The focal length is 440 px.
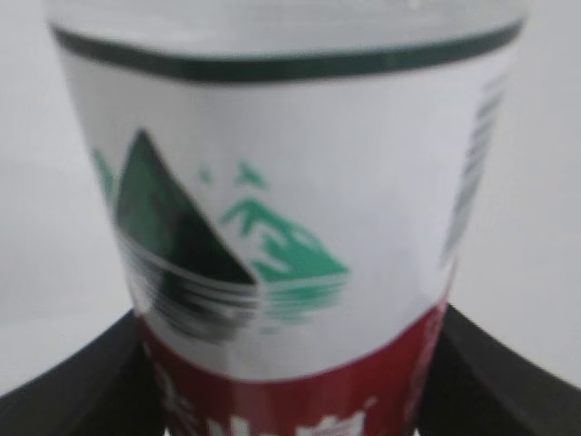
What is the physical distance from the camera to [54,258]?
15.00 inches

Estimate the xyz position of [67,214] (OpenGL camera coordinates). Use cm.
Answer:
(-19.6, -1.2, -39.1)

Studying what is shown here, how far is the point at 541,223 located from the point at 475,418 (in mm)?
271

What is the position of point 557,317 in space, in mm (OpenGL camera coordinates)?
(176, -77, -298)

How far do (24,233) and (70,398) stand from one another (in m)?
0.364

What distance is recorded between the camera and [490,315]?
316mm

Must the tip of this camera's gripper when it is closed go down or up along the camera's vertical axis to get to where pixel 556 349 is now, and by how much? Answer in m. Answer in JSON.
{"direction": "down", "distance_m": 0.072}

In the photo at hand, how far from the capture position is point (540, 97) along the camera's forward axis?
0.312m

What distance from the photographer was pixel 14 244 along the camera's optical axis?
36.6cm

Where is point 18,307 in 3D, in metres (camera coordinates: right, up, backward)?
(-0.209, -0.081, -0.342)

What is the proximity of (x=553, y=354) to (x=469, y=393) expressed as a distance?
0.887ft

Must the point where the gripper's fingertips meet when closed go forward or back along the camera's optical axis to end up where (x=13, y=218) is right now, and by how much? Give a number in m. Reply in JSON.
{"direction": "forward", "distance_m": 0.256}

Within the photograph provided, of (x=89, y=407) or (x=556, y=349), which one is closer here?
(x=89, y=407)

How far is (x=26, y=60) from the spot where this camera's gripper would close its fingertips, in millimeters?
398

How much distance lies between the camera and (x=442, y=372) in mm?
90

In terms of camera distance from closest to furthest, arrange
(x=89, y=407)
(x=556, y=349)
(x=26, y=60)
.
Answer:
(x=89, y=407) → (x=556, y=349) → (x=26, y=60)

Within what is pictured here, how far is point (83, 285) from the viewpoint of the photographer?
14.88 inches

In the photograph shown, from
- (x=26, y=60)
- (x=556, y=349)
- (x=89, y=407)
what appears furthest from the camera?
(x=26, y=60)

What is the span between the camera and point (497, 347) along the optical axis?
85 millimetres

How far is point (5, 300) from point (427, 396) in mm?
345

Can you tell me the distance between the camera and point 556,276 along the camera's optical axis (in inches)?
11.85

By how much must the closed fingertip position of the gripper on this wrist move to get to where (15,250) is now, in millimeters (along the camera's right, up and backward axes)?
(-223, -14, -243)

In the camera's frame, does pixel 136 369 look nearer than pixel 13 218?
Yes

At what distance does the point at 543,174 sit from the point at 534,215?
0.029 metres

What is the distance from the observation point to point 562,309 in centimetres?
29.7

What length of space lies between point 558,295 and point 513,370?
264mm
